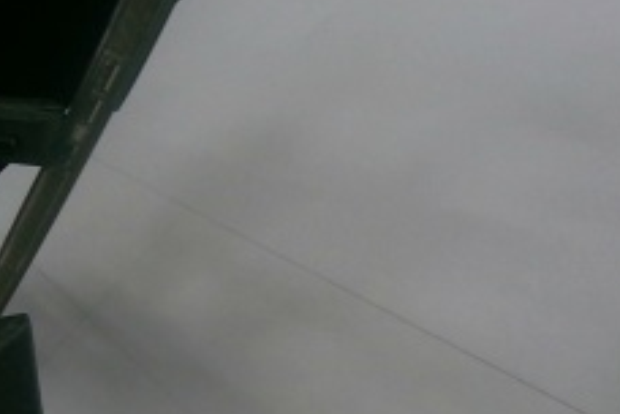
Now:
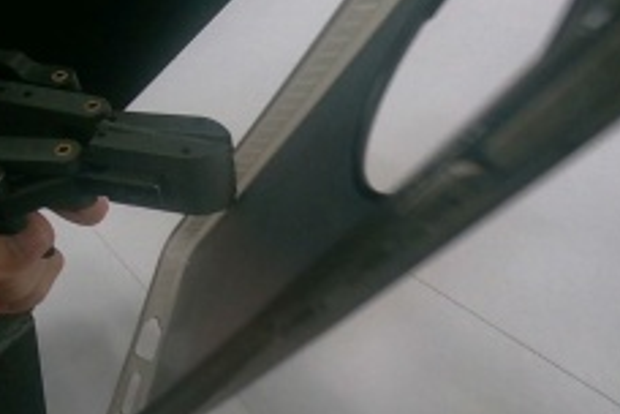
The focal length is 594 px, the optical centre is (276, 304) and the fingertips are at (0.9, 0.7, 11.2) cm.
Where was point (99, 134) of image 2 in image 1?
out of view
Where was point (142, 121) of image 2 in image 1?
[3, 101]
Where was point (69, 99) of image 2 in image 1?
out of view
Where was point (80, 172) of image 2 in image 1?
out of view
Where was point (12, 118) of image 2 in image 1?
out of view
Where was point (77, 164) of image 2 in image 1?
out of view
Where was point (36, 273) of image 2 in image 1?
out of view
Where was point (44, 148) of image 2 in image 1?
out of view
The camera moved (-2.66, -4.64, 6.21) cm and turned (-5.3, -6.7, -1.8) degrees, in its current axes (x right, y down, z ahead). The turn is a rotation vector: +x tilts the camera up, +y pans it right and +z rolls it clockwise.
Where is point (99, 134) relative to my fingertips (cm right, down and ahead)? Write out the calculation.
In image 1: out of view, so can't triangulate
Depth by eye ≈ 17.1 cm
Right of the camera = (x - centre x) × depth / focal length = (99 - 276) × 17.1 / 594 = -5.1 cm
Down from the camera = (y - centre y) × depth / focal length = (134 - 304) × 17.1 / 594 = -4.9 cm
Offset = (right, down, depth) - fingertips = (-5.1, -4.9, 17.1) - (0.9, 0.7, 11.2) = (-6.0, -5.6, 5.9) cm
Is that point where the fingertips would close? no
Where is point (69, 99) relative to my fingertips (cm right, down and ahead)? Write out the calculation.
In image 1: out of view, so can't triangulate
Depth by eye ≈ 18.4 cm
Right of the camera = (x - centre x) × depth / focal length = (69 - 276) × 18.4 / 594 = -6.4 cm
Down from the camera = (y - centre y) × depth / focal length = (99 - 304) × 18.4 / 594 = -6.4 cm
Offset = (right, down, depth) - fingertips = (-6.4, -6.4, 18.4) - (0.9, 0.7, 11.2) = (-7.3, -7.1, 7.2) cm
Is that point where the fingertips would close? no
